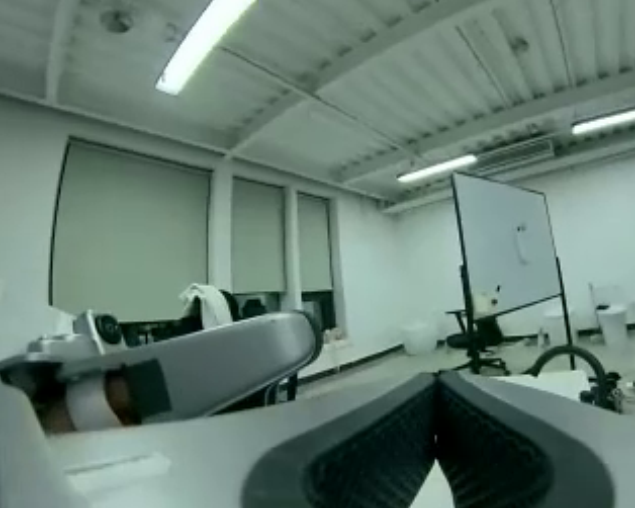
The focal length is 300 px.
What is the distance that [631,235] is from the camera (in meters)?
2.557

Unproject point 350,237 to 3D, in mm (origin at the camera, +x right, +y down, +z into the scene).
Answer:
(512, -254, 4900)

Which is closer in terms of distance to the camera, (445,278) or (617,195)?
(617,195)

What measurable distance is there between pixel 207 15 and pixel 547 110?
307.7cm

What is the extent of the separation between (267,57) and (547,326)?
4.284 metres

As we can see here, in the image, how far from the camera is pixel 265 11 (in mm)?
1846

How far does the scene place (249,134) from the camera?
3252 millimetres

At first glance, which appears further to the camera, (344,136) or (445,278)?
(445,278)

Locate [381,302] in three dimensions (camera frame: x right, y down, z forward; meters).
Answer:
(1.016, 0.817, 5.031)

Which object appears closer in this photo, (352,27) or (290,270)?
(352,27)

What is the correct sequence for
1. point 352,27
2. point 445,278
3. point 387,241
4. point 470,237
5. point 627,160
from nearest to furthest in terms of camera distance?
point 470,237 < point 352,27 < point 627,160 < point 445,278 < point 387,241

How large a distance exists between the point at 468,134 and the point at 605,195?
7.450 ft

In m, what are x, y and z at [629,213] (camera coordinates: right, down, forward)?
(4.009, -0.486, 2.572)

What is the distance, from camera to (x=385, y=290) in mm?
5109

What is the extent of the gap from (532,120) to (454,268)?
260.6cm

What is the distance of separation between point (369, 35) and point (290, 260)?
2937 mm

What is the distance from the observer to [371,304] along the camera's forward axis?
4.896 metres

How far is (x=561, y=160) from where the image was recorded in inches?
121.12

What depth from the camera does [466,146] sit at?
3.619 meters

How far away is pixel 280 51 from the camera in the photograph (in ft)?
7.347

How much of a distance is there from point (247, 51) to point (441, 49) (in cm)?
155.6

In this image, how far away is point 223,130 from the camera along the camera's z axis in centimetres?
344.2

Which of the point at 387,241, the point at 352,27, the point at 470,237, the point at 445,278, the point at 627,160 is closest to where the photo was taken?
the point at 470,237
